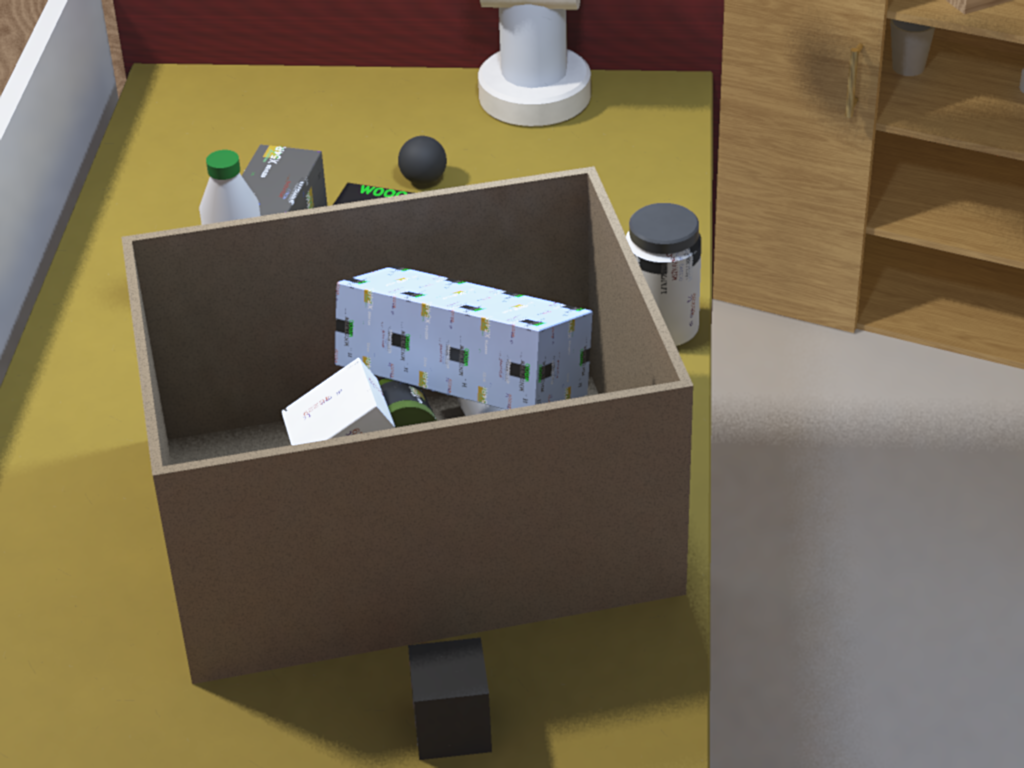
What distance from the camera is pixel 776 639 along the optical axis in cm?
272.7

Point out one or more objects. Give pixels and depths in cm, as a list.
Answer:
- ball (422,160): 211.1 cm
- box (339,407): 158.3 cm

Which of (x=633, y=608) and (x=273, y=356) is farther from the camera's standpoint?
(x=273, y=356)

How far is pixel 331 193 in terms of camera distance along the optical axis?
213.9 cm

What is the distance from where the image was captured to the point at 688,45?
228.1 cm

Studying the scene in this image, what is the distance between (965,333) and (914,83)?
39.9 centimetres

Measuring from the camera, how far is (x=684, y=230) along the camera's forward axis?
6.103 ft

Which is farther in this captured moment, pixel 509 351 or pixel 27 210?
pixel 27 210

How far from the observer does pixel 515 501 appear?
157.9 cm

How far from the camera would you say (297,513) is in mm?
1538

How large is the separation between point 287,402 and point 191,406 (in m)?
0.085

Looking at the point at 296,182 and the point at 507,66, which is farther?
the point at 507,66

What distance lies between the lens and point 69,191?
7.285 ft

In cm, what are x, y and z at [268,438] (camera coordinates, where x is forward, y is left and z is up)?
(184.3, 21.5, -4.8)

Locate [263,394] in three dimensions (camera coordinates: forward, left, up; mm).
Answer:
(1837, 219, -9)

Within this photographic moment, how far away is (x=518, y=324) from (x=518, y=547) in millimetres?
176

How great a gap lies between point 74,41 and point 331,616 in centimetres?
88.2

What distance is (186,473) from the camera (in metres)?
1.491
